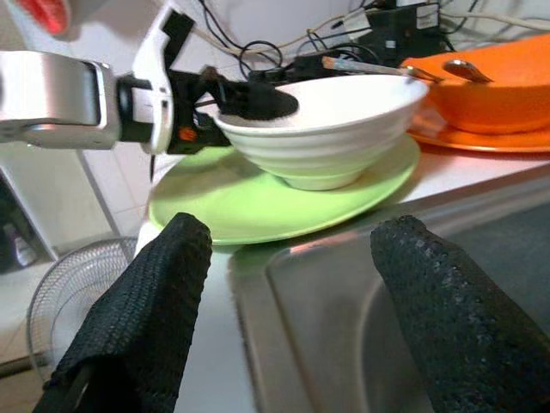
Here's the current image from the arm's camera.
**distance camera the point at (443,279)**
around 0.071 m

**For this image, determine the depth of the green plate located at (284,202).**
around 0.260 m

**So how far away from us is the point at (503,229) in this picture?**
around 0.212 m

